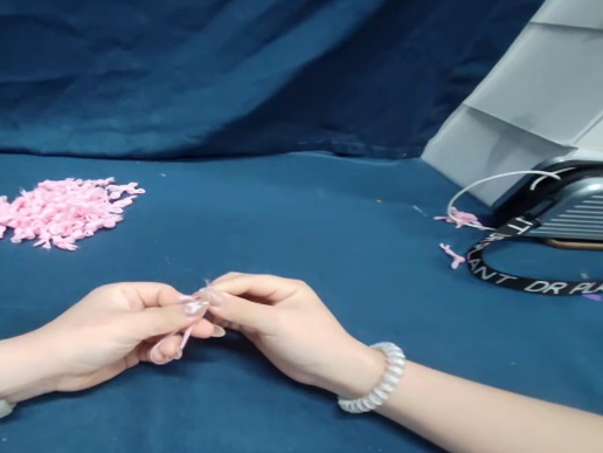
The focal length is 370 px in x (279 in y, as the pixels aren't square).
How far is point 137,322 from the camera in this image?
18.8cm

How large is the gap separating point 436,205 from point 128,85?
49.7cm

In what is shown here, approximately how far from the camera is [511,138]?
63.2 cm

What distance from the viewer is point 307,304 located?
0.795ft

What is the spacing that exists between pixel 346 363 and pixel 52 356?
0.553ft

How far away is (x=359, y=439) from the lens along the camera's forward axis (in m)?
0.230

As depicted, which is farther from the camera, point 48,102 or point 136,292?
point 48,102

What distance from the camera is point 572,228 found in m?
0.543

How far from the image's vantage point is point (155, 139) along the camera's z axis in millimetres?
544

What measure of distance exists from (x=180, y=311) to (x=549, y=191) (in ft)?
1.524

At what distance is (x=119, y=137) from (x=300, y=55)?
0.284 meters

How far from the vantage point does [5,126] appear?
0.505 m

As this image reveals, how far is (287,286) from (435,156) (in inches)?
24.35

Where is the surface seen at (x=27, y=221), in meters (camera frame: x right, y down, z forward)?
(-0.273, -0.013, 0.321)

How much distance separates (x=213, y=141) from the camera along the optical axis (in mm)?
590

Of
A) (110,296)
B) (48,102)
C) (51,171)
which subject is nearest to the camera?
(110,296)

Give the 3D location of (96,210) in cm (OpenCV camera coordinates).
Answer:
(-21.7, -2.8, 36.5)

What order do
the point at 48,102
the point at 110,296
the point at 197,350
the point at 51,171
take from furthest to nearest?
the point at 48,102, the point at 51,171, the point at 197,350, the point at 110,296

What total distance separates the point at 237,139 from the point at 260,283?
0.451 m

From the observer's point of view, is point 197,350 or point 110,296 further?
point 197,350

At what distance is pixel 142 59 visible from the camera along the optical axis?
51.3 cm

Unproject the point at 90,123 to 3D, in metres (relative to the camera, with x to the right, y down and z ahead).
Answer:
(-0.316, -0.213, 0.535)
